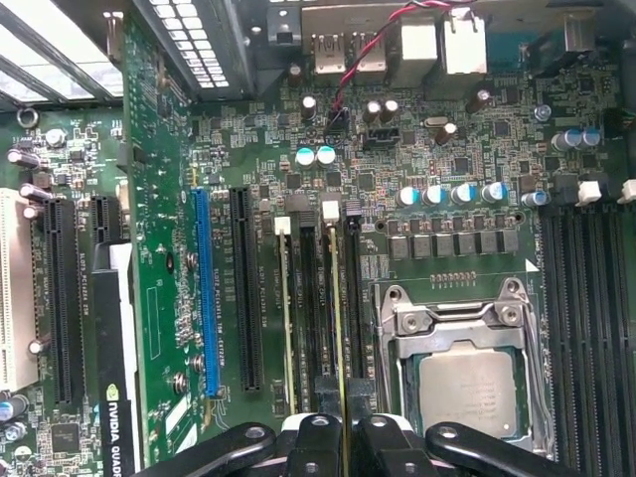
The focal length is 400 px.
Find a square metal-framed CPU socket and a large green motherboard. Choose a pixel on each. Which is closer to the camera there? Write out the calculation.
Square metal-framed CPU socket: pixel (467, 389), depth ≈ 17.6 cm
Large green motherboard: pixel (160, 297), depth ≈ 12.4 cm
Comparison: 12.4 < 17.6
Answer: large green motherboard
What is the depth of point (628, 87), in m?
0.19
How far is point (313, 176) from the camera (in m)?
0.18
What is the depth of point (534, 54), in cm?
18.1
